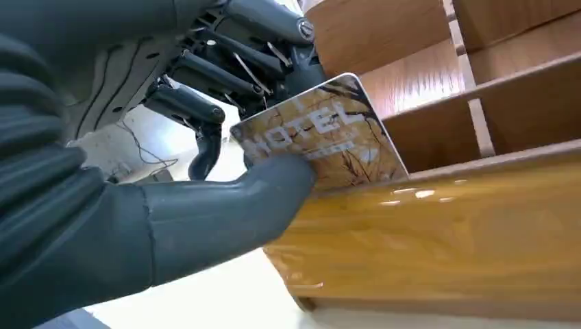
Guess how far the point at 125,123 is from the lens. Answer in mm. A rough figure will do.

1034

